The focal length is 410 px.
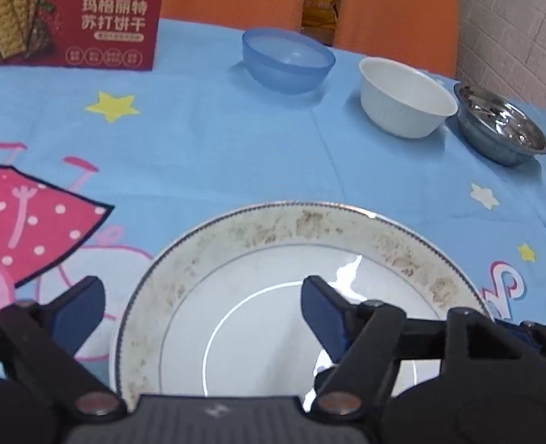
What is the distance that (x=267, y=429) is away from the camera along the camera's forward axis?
58 millimetres

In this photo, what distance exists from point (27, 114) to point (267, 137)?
8.07 inches

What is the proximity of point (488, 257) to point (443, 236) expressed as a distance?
0.047 m

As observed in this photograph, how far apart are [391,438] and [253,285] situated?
157mm

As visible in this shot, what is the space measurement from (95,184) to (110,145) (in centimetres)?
4.4

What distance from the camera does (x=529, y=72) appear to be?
0.883 m

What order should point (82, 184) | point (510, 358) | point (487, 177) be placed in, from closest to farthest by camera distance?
1. point (510, 358)
2. point (82, 184)
3. point (487, 177)

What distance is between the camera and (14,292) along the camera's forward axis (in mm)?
186

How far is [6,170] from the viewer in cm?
24.1

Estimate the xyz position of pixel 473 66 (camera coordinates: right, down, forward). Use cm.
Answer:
(63.6, -45.8, 111.0)

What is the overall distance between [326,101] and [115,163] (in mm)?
242

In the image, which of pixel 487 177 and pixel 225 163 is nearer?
pixel 225 163

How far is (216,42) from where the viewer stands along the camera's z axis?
0.466 m

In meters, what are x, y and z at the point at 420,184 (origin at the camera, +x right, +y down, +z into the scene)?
(0.135, -0.032, 0.359)

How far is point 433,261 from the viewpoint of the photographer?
21.2 centimetres

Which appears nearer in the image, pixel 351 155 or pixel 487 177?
pixel 351 155

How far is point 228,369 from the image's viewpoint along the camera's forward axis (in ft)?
0.583

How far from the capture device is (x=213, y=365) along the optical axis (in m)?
0.176

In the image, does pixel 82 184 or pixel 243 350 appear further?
pixel 82 184

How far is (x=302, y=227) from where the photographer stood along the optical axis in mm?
225

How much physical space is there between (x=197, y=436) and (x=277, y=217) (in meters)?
0.169

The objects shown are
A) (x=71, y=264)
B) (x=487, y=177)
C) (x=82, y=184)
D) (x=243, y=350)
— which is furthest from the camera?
(x=487, y=177)

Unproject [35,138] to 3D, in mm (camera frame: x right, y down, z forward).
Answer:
(-179, -61, 271)
